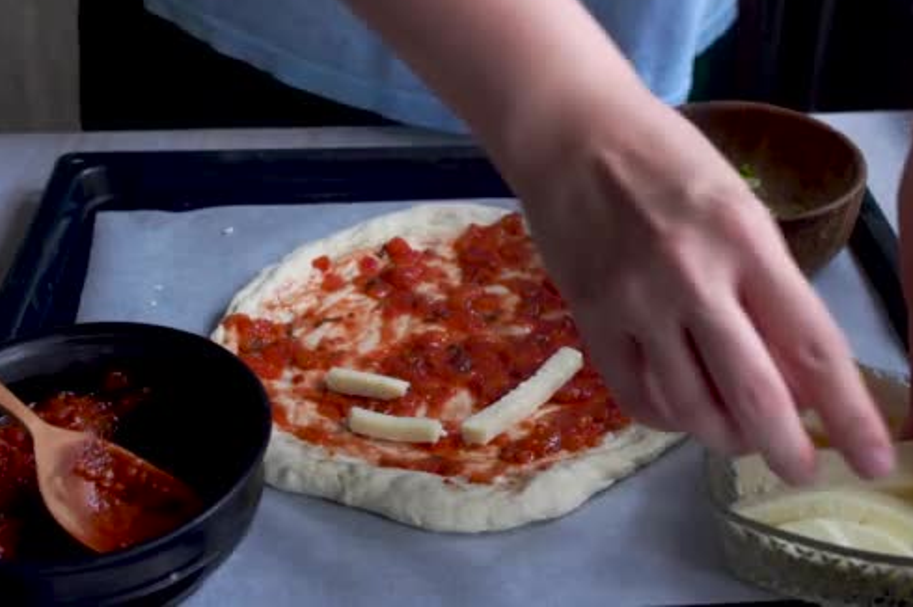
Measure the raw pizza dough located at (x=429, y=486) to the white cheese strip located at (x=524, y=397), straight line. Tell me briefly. I'd say 90mm.
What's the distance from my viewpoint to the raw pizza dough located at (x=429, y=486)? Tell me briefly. About 916mm from the camera.
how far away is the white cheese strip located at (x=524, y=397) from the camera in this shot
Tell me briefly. Its depth is about 978mm.
